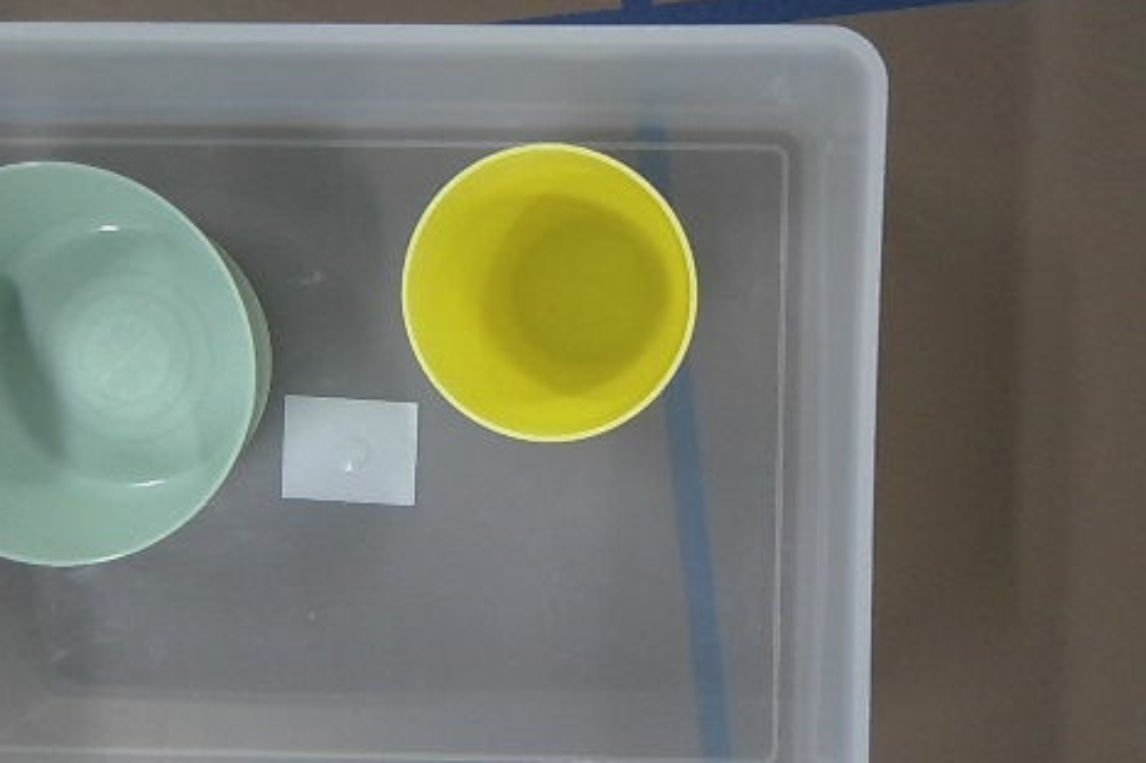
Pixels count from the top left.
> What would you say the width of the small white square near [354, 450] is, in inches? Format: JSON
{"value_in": 1.8}
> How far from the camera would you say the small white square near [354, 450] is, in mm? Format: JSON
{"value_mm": 386}
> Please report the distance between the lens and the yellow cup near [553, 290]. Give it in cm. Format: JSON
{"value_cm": 38.0}
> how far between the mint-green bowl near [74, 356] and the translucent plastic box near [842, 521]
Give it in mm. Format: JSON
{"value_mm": 266}
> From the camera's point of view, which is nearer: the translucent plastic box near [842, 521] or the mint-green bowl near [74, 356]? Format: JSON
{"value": "translucent plastic box"}
